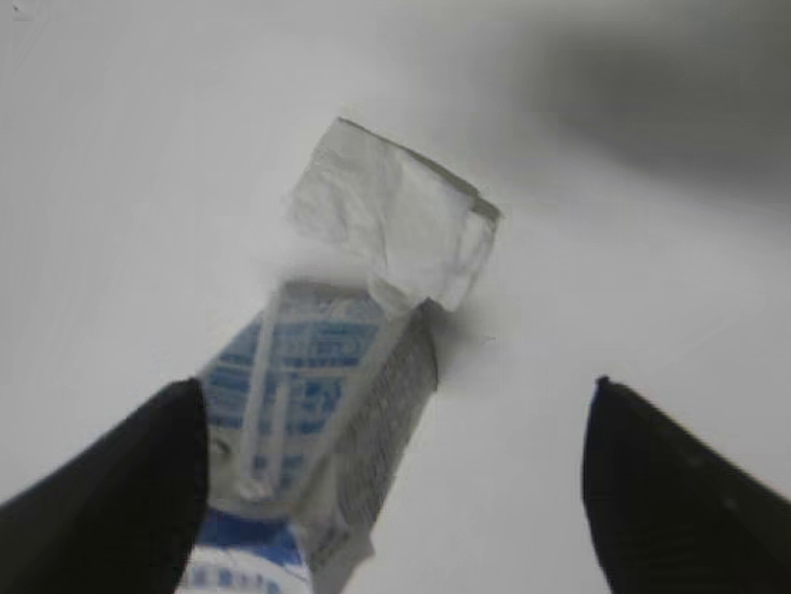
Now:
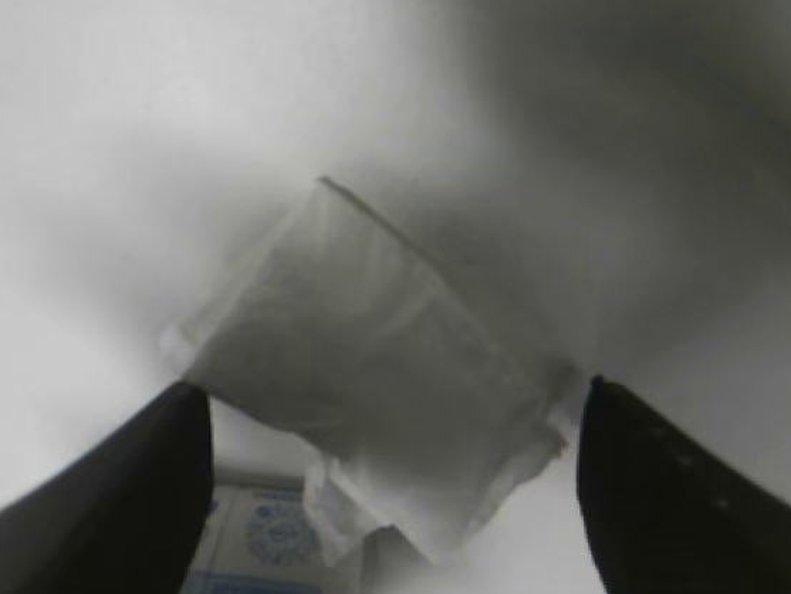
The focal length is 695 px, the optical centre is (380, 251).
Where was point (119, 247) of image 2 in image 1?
[273, 166]
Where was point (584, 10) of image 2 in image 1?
[458, 1]
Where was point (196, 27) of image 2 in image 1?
[289, 49]
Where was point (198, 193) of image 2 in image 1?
[302, 131]
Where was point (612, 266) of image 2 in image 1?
[512, 135]
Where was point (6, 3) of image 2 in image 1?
[213, 55]
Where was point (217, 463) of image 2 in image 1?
[335, 285]
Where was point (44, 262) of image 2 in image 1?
[242, 180]
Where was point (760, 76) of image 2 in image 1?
[554, 14]
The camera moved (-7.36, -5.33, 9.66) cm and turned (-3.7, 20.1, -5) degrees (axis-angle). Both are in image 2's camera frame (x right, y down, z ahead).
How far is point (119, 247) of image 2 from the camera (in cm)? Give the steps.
Same point in image 1: (273, 166)
Lens distortion: small
With the camera's turn undone = (273, 166) rotated by (3.7, -20.1, 5) degrees = (6, 84)
Parallax in y = 84 - 247 = -163 px
Pixels from centre = 84 - 251 = -167 px
Depth = (focal length * move down - pixels from centre * move ahead) / parallax = (695 * (-5.33) - (-167) * 9.66) / (-163) = (-3704.35 - (-1613.22)) / (-163) = -2091.13 / (-163) = 12.8 cm
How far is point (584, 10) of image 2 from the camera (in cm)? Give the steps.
Same point in image 1: (458, 1)
Lens distortion: small
With the camera's turn undone = (458, 1) rotated by (3.7, -20.1, 5) degrees = (235, -59)
Parallax in x = 235 - 584 = -349 px
Pixels from centre = 235 - 380 = -145 px
Depth = (focal length * move right - pixels from centre * move ahead) / parallax = (695 * (-7.36) - (-145) * 9.66) / (-349) = (-5115.2 - (-1400.7)) / (-349) = -3714.5 / (-349) = 10.6 cm
